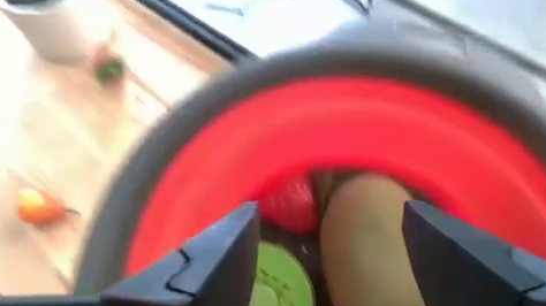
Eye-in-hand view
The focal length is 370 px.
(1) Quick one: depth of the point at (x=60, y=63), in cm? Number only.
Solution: 47.3
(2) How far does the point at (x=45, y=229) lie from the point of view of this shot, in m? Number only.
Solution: 0.364
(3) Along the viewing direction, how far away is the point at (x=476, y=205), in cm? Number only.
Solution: 17.3
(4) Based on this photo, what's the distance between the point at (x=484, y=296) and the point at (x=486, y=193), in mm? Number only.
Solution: 120
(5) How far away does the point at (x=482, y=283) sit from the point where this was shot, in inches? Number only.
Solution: 2.6
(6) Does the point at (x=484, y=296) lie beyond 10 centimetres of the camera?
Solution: no
